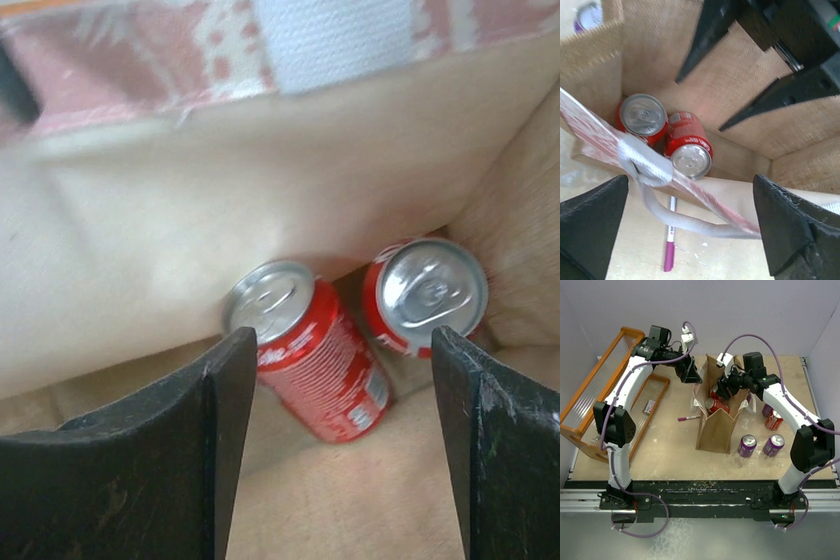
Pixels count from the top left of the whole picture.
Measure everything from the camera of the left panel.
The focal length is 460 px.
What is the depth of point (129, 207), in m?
0.161
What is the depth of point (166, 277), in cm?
20.7
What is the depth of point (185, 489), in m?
0.082
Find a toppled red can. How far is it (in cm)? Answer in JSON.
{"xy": [316, 357], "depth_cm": 22.7}
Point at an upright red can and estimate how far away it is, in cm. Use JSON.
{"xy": [430, 291], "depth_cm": 22.4}
